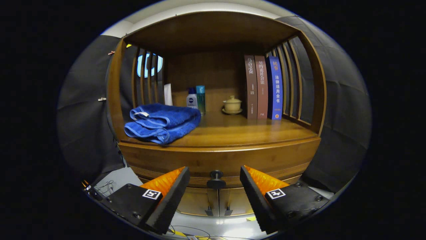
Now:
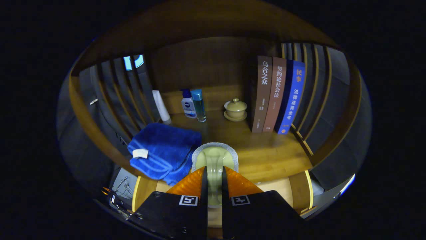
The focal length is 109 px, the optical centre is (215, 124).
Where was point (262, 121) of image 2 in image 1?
[255, 106]
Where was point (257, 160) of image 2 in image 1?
[255, 130]
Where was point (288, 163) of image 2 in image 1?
[288, 131]
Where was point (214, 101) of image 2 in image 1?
[214, 102]
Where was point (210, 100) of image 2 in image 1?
[211, 101]
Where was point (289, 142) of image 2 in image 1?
[284, 123]
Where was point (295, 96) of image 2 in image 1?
[277, 81]
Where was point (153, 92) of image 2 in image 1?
[165, 86]
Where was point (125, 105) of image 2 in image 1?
[142, 83]
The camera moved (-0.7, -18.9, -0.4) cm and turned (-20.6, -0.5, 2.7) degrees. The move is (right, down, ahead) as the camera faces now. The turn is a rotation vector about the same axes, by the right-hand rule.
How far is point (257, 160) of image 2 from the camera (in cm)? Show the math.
Match in image 1: (255, 130)
Lens distortion: too large to triangulate
Depth by eye: about 25.6 cm
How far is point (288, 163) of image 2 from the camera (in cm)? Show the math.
Match in image 1: (288, 131)
Lens distortion: too large to triangulate
Depth by eye: about 22.6 cm
